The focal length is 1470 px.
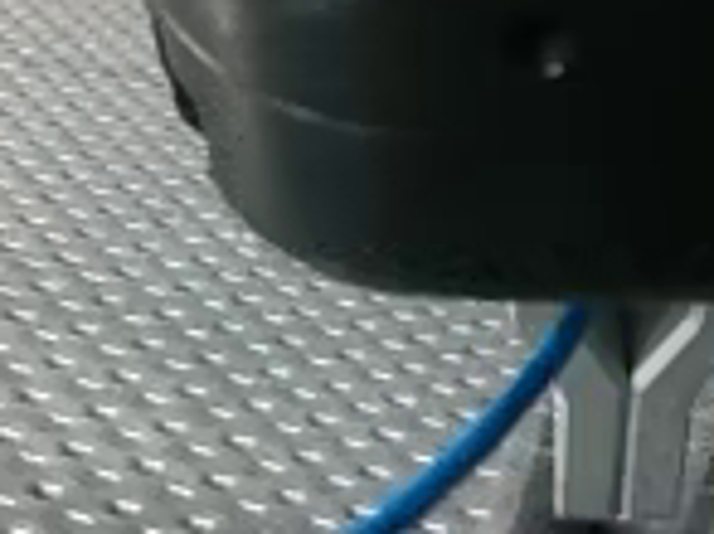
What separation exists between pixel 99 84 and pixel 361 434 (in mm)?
259

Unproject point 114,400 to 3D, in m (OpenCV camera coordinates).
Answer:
(-0.070, 0.039, 0.438)

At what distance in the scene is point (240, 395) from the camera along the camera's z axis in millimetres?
448

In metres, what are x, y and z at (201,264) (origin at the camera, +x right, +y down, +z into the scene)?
(-0.053, 0.000, 0.517)

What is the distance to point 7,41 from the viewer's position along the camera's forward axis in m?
0.666

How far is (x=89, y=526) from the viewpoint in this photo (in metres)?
0.385

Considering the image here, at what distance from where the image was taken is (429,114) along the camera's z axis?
8.3cm

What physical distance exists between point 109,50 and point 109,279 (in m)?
0.203

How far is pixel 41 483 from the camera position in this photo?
0.399 metres

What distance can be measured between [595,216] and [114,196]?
476mm

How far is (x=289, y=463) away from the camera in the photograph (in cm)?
42.1

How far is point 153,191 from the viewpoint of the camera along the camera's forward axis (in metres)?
0.560

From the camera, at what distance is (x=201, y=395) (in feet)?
1.461

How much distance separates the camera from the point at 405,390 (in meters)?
0.462

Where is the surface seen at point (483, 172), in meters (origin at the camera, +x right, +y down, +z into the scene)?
(0.007, -0.005, 0.085)
